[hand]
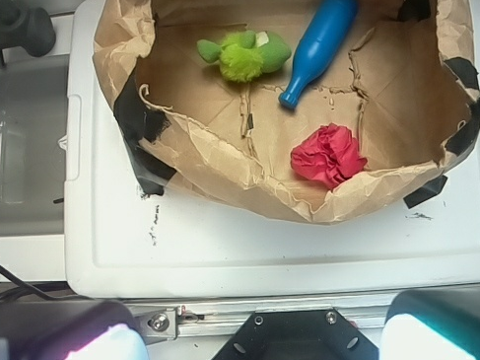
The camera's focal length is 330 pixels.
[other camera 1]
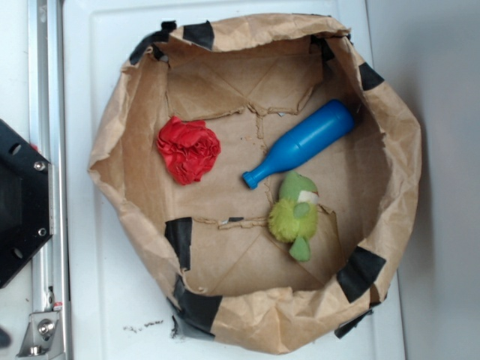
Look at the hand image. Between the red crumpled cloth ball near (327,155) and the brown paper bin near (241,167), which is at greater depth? The red crumpled cloth ball
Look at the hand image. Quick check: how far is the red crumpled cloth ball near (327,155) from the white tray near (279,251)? 9.4 centimetres
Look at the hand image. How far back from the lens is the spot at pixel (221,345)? 27.9 centimetres
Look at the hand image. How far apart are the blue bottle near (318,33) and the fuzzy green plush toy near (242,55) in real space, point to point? 7.5 centimetres
